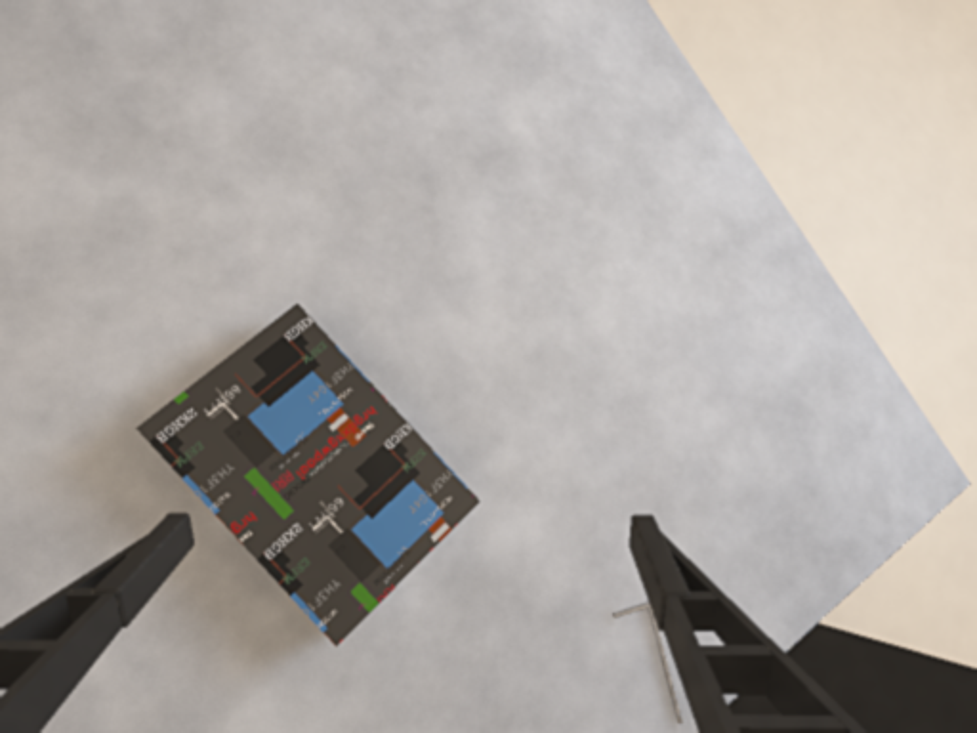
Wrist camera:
tool-frame planar TCP move to the hex key located at (661,651) (cm; positive means right and down) ... 13, 24
tool-frame planar TCP move to the spot at pixel (394,606) (cm; count right and down as positive) ... -5, 19
required lateral move for the book located at (311,470) ... left
Euclidean distance to the spot at pixel (399,338) from fingertips (cm) ... 30
